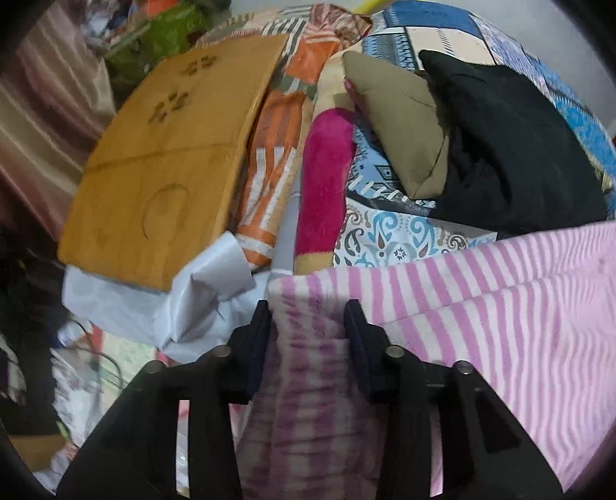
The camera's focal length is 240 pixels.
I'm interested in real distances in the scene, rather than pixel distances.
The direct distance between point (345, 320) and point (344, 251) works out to 4.5 centimeters.
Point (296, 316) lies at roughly 11.1 centimeters from the camera.
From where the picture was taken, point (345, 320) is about 11.3 centimeters away.
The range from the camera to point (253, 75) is 27.7 centimeters.
